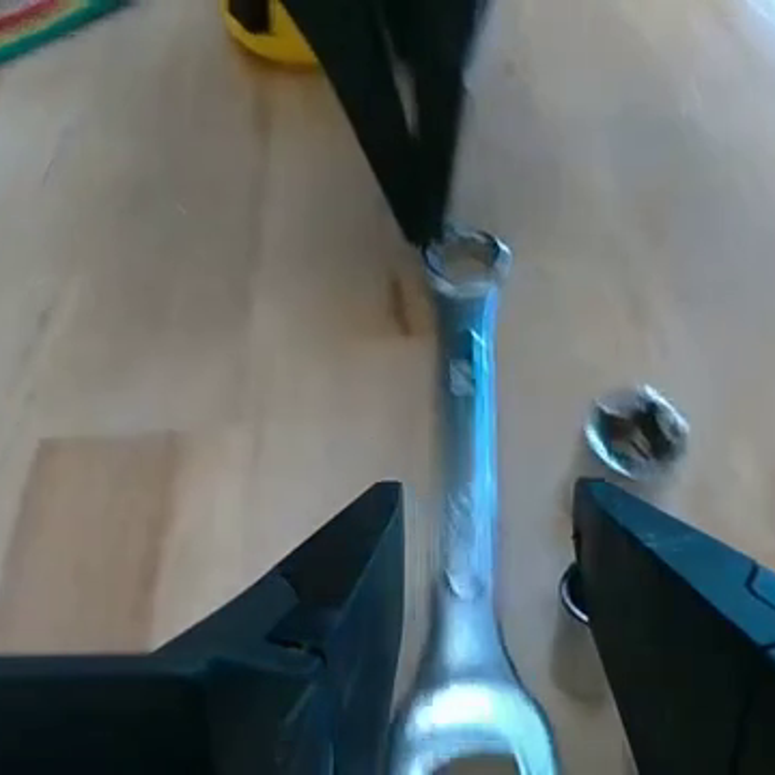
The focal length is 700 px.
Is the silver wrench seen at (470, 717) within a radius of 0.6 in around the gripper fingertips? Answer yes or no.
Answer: No
